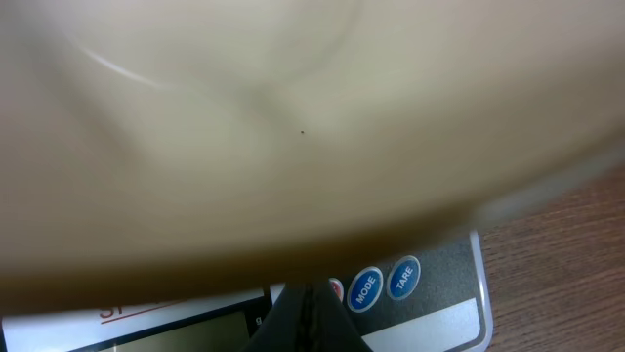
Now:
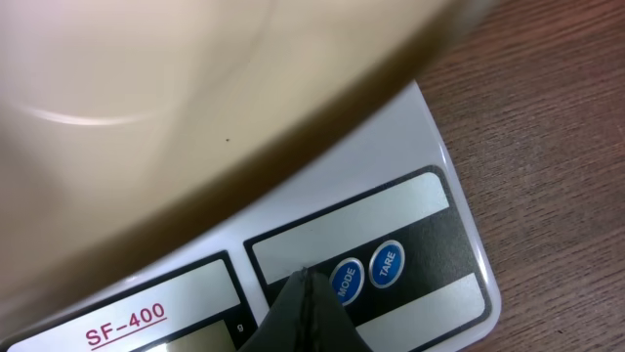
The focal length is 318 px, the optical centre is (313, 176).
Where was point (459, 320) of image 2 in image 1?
[458, 340]
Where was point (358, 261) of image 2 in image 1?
[379, 271]
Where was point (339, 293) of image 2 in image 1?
[357, 300]
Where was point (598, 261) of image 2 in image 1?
[565, 305]
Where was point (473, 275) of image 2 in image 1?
[474, 300]
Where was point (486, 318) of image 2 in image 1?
[480, 341]
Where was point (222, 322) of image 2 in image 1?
[241, 313]
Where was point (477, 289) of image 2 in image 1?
[475, 314]
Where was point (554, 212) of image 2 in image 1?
[536, 255]
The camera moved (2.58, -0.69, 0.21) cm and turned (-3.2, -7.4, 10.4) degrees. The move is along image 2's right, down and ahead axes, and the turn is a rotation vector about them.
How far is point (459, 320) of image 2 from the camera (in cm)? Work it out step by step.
Match in image 1: (458, 340)
Lens distortion: small
With the camera's turn undone = (458, 340) rotated by (3.2, 7.4, -10.4) degrees = (534, 296)
Parallax in x = 534 - 459 = 75 px
Pixels from centre = 534 - 313 = 221 px
Depth = (focal length * move right - pixels from centre * move ahead) / parallax = (318 * 2.58 - 221 * 0.21) / 75 = (820.44 - 46.41) / 75 = 774.03 / 75 = 10.3 cm
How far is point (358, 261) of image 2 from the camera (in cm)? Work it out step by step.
Match in image 1: (379, 271)
Lens distortion: small
With the camera's turn undone = (379, 271) rotated by (3.2, 7.4, -10.4) degrees = (437, 238)
Parallax in x = 437 - 358 = 79 px
Pixels from centre = 437 - 313 = 124 px
Depth = (focal length * move right - pixels from centre * move ahead) / parallax = (318 * 2.58 - 124 * 0.21) / 79 = (820.44 - 26.04) / 79 = 794.4 / 79 = 10.1 cm
